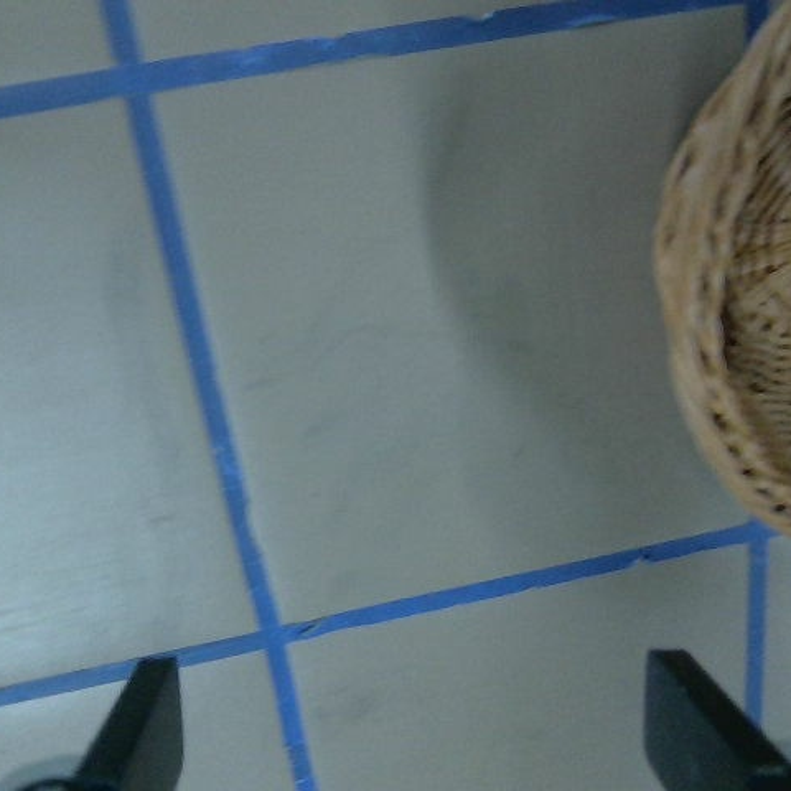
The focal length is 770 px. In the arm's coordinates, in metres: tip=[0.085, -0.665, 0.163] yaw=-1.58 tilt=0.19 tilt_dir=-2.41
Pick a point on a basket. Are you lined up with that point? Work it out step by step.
Basket: at (767, 221)
Spot straight below the gripper: (327, 435)
Error right in the picture ~ 0.176 m
Error up in the picture ~ 0.085 m
Picture right, in the arm's axes = (cos(yaw), sin(yaw)) = (cos(-1.58), sin(-1.58)) = (-0.009, -1.000)
Picture up, in the arm's axes = (-sin(yaw), cos(yaw)) = (1.000, -0.009)
Move = error right * picture right + error up * picture up = 0.176 * (-0.009, -1.000) + 0.085 * (1.000, -0.009) = (0.083, -0.177) m
Target = tip + move = (0.085, -0.665) + (0.083, -0.177) = (0.168, -0.842) m
Distance to move = sqrt(0.083**2 + (-0.177)**2) = 0.195 m
Lined up (within 0.02 m)? 0.195 >= 0.02, so no
